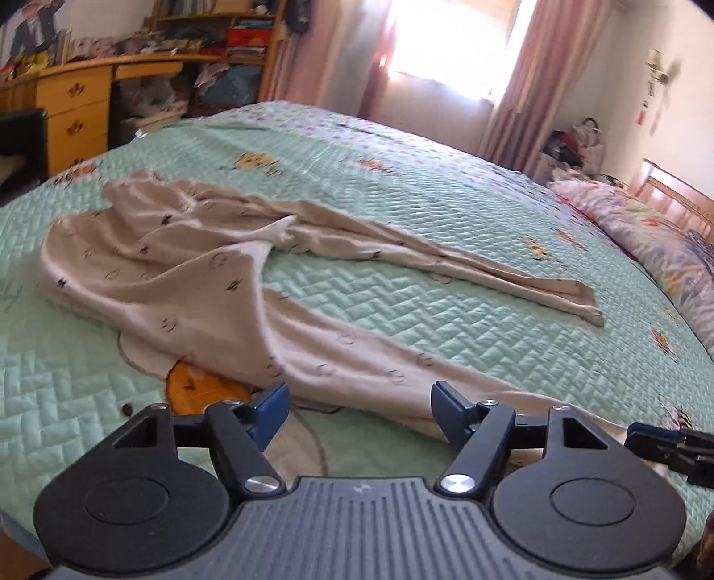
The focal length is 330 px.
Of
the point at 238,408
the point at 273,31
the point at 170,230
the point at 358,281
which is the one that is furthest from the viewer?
the point at 273,31

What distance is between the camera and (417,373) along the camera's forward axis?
0.24 meters

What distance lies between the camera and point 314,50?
173.7 centimetres

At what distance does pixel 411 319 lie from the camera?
0.31m

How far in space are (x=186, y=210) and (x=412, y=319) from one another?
0.886ft

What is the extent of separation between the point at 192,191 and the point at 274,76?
199.6cm

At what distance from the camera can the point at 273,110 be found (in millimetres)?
1097

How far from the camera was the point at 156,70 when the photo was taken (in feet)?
3.54

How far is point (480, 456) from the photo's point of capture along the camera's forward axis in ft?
0.23

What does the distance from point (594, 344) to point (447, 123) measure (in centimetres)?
229.0

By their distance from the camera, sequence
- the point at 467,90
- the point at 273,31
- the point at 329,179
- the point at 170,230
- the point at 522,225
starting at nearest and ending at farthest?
the point at 170,230, the point at 329,179, the point at 522,225, the point at 273,31, the point at 467,90

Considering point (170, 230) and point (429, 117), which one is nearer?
point (170, 230)

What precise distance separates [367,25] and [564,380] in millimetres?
2433

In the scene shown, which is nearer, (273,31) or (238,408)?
(238,408)

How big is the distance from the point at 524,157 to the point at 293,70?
5.911 ft

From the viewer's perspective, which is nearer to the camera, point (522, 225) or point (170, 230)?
point (170, 230)

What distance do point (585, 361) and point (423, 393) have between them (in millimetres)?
260

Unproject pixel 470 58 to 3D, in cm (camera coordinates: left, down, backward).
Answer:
(-82.1, -188.4, -188.6)

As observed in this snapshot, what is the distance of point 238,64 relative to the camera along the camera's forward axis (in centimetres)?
162.0

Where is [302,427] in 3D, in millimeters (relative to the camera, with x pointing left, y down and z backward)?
(36, 72, -193)

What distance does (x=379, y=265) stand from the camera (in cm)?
36.9

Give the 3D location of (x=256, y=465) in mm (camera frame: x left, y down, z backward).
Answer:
(24, 36, -69)

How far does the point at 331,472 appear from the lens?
17.4 centimetres
